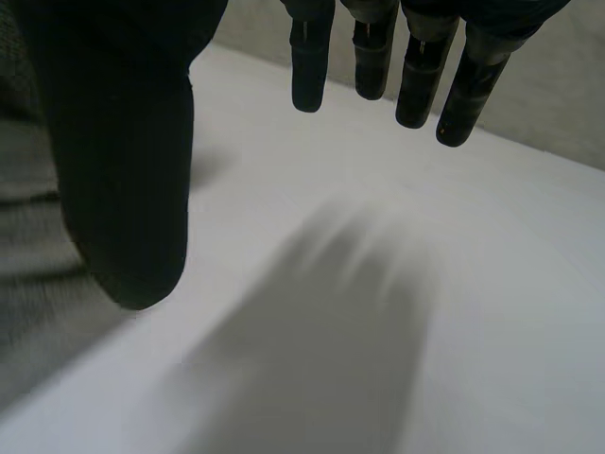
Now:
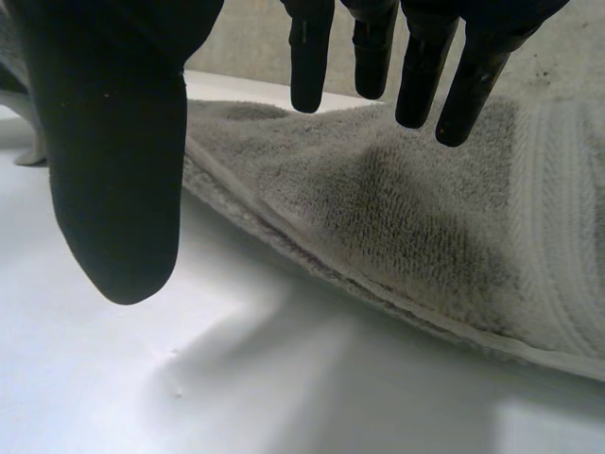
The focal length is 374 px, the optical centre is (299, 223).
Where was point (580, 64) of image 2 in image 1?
[518, 72]
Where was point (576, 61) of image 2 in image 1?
[514, 69]
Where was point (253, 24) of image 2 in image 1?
out of view
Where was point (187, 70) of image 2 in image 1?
hidden
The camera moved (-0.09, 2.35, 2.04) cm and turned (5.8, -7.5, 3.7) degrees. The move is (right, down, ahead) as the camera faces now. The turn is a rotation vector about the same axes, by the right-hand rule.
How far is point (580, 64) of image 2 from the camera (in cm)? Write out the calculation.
In image 1: (518, 72)
Lens distortion: small
With the camera's turn undone = (518, 72) rotated by (-5.8, 7.5, -3.7) degrees = (569, 87)
Parallax in y = 87 - 64 = 23 px
Pixels from centre = 87 - 223 = -136 px
Depth = (focal length * move down - pixels from centre * move ahead) / parallax = (374 * 2.35 - (-136) * 2.04) / 23 = (878.9 - (-277.44)) / 23 = 1156.34 / 23 = 50.3 cm
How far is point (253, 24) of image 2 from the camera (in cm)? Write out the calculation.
In image 1: out of view, so can't triangulate
Estimated depth ~ 75.9 cm
